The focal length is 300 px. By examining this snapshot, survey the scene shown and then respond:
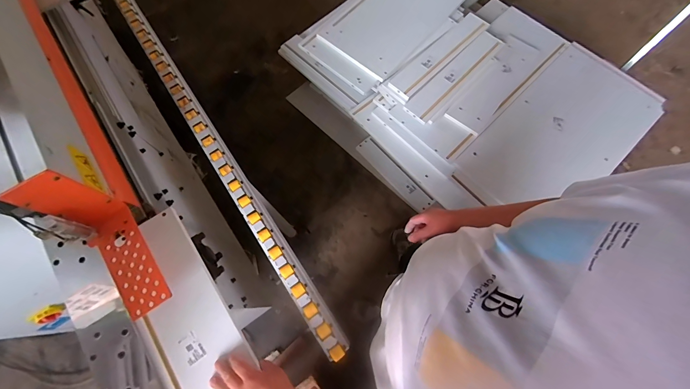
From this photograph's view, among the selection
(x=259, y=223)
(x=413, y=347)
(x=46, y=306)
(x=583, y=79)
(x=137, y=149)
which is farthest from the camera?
(x=583, y=79)

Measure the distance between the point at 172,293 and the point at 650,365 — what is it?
0.67m

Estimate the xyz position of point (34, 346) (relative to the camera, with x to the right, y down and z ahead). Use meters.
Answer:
(-1.412, 0.690, 1.349)

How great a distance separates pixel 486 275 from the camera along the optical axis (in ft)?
0.97

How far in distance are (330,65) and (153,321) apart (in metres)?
0.94

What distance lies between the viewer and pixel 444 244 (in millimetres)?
395

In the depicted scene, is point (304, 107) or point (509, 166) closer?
point (509, 166)

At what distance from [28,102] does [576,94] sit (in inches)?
60.76

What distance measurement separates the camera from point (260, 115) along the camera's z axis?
75.43 inches

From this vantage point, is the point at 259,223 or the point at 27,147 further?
the point at 259,223

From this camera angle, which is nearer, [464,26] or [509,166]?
[509,166]

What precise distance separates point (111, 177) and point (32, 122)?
161mm

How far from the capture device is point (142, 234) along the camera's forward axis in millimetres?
616

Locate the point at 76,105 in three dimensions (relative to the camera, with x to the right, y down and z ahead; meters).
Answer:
(-0.637, -0.211, 0.702)

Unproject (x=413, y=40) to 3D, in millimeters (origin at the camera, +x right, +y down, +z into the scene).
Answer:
(275, -622, 1197)

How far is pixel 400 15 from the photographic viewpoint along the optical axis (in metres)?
1.19

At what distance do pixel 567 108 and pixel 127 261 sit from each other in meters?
1.41

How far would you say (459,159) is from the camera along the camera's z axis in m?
1.04

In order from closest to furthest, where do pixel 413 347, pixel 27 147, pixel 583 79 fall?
pixel 413 347
pixel 27 147
pixel 583 79

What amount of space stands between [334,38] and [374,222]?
0.91 metres

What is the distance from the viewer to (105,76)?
1057 mm

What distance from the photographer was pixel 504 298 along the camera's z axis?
0.26m

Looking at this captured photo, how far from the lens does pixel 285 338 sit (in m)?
1.43
